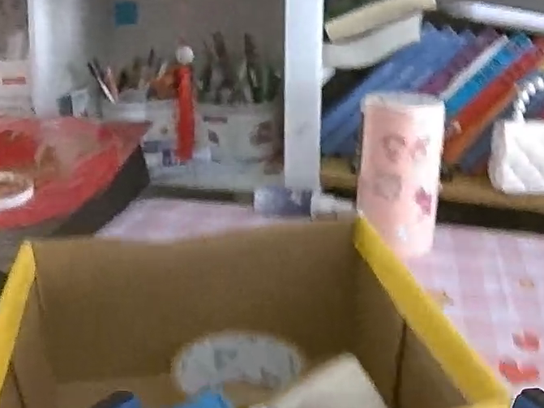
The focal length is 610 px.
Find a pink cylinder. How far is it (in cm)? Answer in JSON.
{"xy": [402, 143], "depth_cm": 57.7}
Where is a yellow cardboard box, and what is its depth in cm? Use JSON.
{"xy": [92, 319], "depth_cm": 39.8}
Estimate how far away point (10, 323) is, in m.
0.30
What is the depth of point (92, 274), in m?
0.39
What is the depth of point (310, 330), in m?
0.45
